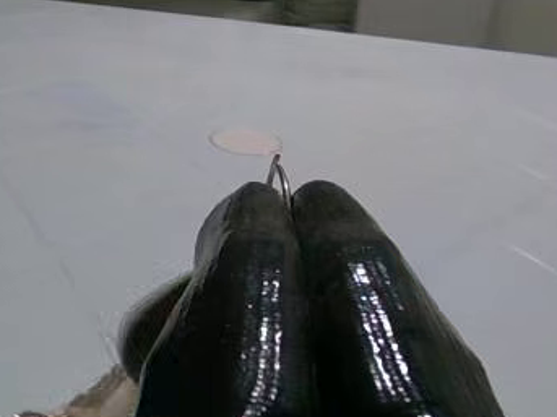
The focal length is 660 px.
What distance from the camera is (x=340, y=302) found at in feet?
0.225

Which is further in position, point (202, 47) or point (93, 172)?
point (202, 47)

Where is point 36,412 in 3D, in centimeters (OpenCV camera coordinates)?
(-8.5, 7.1, 23.0)

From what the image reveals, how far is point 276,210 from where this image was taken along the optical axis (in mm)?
86

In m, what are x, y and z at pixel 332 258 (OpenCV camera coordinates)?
(0.006, 0.005, 0.073)

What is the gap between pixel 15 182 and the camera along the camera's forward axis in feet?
1.246

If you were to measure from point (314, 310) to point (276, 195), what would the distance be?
0.030 meters

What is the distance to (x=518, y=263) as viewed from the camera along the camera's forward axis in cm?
37.6

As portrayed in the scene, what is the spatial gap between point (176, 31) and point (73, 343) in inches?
24.62

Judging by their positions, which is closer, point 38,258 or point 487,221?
point 38,258

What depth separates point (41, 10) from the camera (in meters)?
0.822

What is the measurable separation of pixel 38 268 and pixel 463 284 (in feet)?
0.694

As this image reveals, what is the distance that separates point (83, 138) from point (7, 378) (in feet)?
0.778

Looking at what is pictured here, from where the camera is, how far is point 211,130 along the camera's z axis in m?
0.489

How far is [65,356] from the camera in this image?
257 mm

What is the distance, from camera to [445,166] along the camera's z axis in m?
0.487

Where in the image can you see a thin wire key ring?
[275, 177]
